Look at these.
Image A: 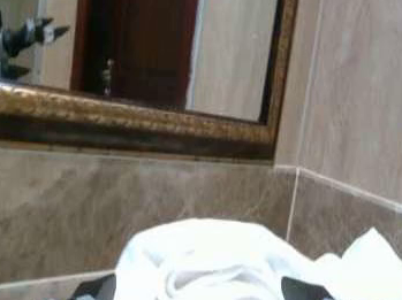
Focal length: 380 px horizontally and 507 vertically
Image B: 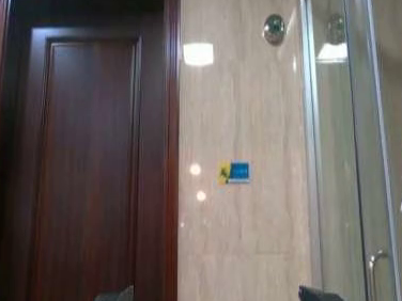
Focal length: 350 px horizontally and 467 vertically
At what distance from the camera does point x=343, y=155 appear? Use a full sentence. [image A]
The camera's distance to point x=343, y=155 comes out to 67.1 cm.
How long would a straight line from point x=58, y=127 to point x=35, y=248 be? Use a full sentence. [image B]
The real-world distance between point x=58, y=127 and point x=35, y=248 is approximately 40.6 cm.
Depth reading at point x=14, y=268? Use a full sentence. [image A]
Looking through the camera, point x=14, y=268 is about 41.3 cm away.
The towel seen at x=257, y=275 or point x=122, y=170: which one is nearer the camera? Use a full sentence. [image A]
Between the towel seen at x=257, y=275 and point x=122, y=170, the lens is nearest to the towel seen at x=257, y=275.
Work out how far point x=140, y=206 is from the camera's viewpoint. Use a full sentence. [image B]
Point x=140, y=206 has a depth from the camera of 144.9 cm.
